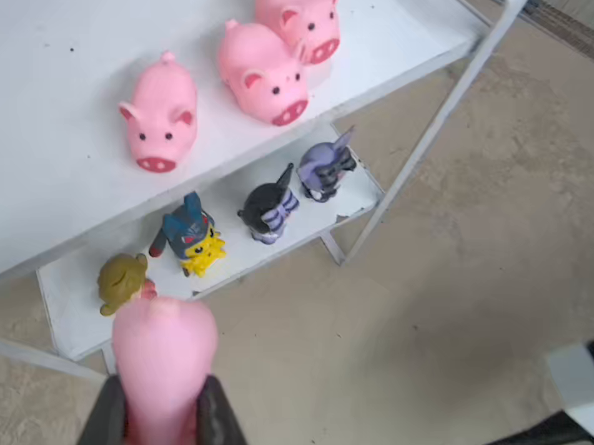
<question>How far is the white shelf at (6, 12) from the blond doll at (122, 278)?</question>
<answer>18.0 centimetres.</answer>
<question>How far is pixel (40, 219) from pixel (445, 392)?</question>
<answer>43.8 centimetres.</answer>
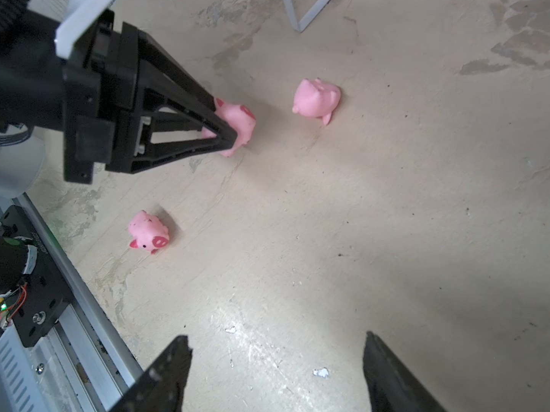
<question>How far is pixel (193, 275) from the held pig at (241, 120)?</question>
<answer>14.4 centimetres.</answer>
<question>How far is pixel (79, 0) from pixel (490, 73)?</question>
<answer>28.2 centimetres.</answer>
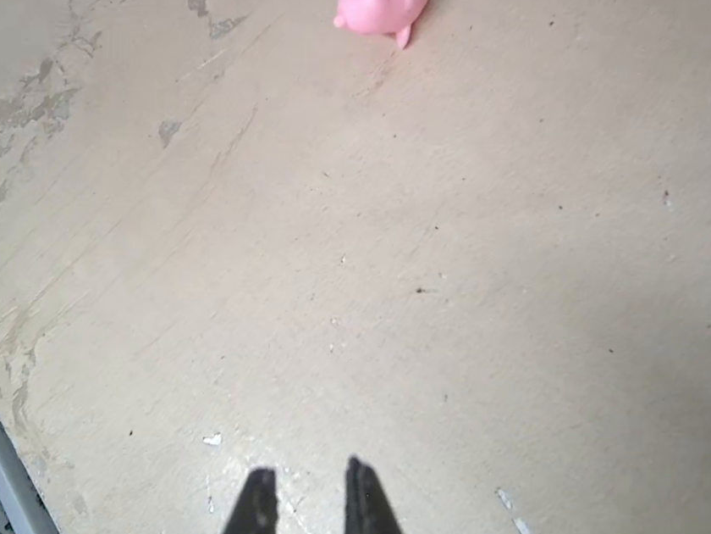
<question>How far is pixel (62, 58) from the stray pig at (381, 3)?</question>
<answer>27.5 centimetres.</answer>
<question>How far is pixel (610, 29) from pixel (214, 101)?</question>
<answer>20.8 centimetres.</answer>
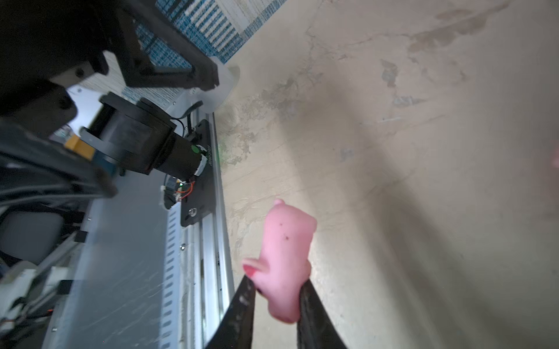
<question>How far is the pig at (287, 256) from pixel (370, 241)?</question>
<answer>11.5 centimetres.</answer>
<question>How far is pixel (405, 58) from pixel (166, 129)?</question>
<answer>30.0 centimetres.</answer>
